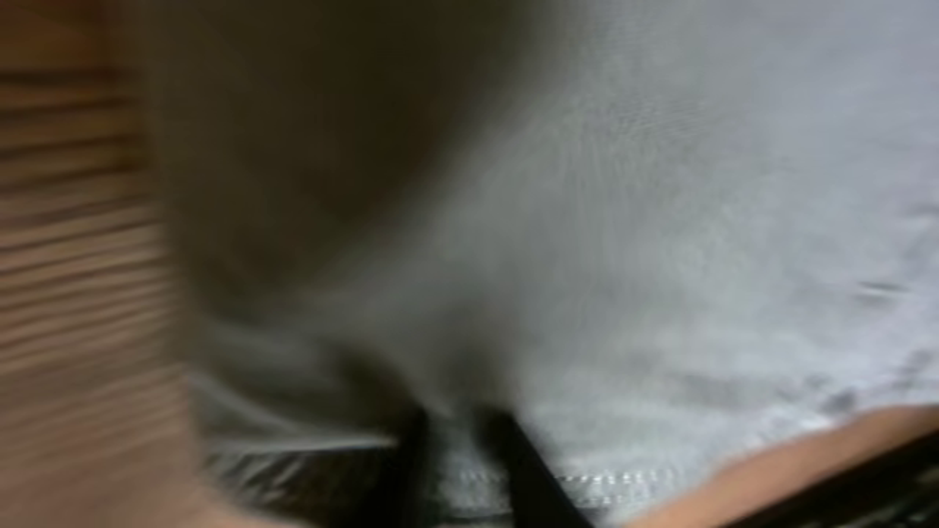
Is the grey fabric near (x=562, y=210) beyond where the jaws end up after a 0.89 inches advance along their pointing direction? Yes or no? yes
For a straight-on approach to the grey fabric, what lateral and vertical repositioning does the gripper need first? right by 0.9 inches and up by 1.3 inches
